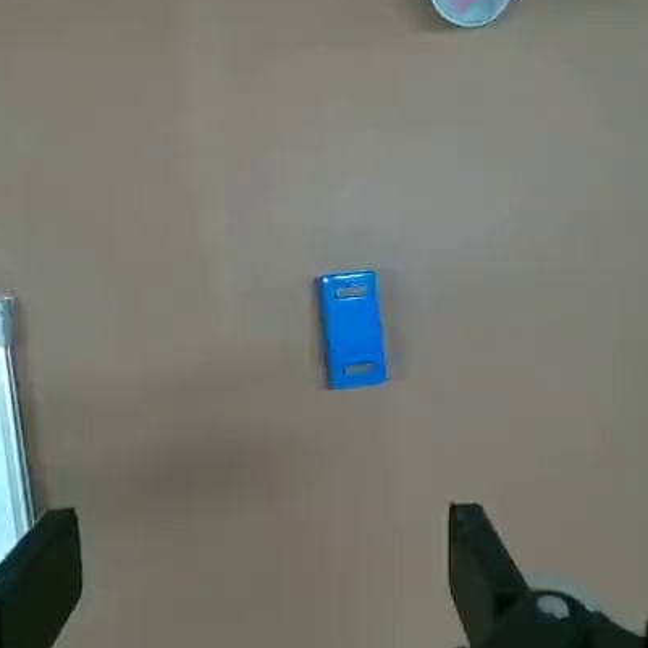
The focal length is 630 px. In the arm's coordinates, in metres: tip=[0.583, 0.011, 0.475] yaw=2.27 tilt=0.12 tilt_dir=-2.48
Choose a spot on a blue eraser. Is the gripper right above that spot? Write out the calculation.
Blue eraser: at (351, 312)
Going straight down, the gripper lands at: (296, 348)
Error right in the picture ≈ 0.052 m
Error up in the picture ≈ 0.036 m
Picture right, in the arm's axes = (cos(yaw), sin(yaw)) = (cos(2.27), sin(2.27)) = (-0.644, 0.765)
Picture up, in the arm's axes = (-sin(yaw), cos(yaw)) = (-0.765, -0.644)
Move = error right * picture right + error up * picture up = 0.052 * (-0.644, 0.765) + 0.036 * (-0.765, -0.644) = (-0.061, 0.017) m
Goal = tip + move = (0.583, 0.011) + (-0.061, 0.017) = (0.522, 0.028) m
Distance to move = sqrt((-0.061)^2 + 0.017^2) = 0.063 m
Lined up (within 0.02 m)? 0.063 >= 0.02, so no
